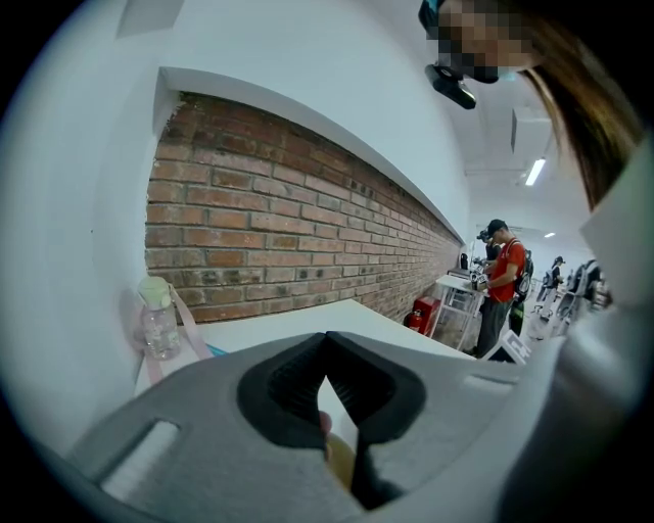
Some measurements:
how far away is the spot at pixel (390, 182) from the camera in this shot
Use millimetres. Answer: About 841 millimetres.
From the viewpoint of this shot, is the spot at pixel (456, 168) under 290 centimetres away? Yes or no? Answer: Yes.
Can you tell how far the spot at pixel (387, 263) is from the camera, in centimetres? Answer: About 95.9 centimetres.
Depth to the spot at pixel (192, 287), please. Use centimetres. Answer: About 35.9 centimetres.
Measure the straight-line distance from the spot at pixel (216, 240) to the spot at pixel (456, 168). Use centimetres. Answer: About 247.9 centimetres.
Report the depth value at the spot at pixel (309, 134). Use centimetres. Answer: About 48.4 centimetres.
